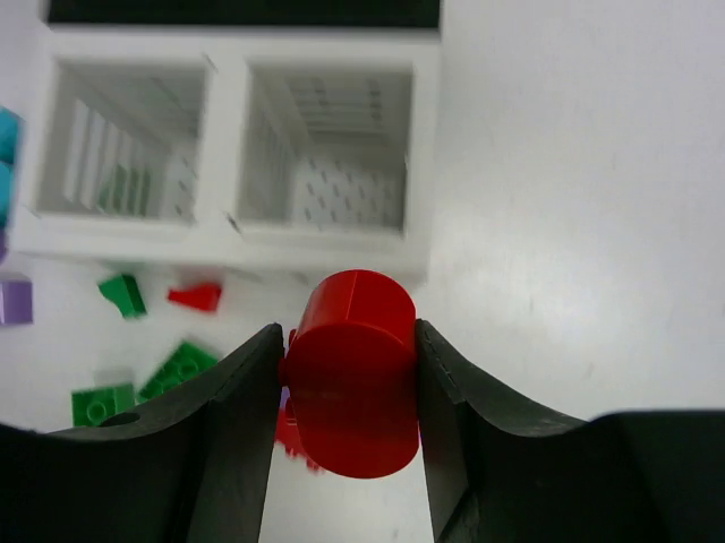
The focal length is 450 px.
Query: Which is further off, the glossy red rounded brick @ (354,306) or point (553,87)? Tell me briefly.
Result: Point (553,87), I'd say.
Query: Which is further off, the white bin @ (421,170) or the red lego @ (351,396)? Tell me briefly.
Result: The white bin, I'd say.
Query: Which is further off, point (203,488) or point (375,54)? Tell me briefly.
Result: Point (375,54), I'd say.
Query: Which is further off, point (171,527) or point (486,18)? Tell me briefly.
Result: Point (486,18), I'd say.
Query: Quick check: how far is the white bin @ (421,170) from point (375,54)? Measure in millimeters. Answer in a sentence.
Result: It comes to 56 millimeters.
